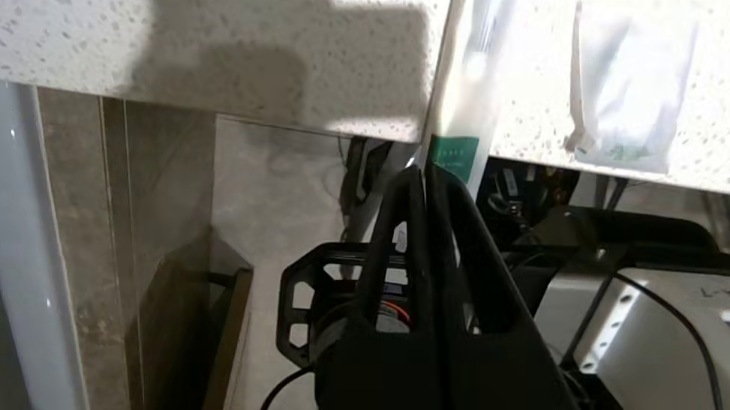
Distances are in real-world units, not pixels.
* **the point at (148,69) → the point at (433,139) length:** 15.0 cm
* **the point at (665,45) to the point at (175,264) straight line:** 92.5 cm
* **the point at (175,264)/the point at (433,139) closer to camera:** The point at (433,139)
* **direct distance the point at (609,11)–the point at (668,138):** 8.0 cm
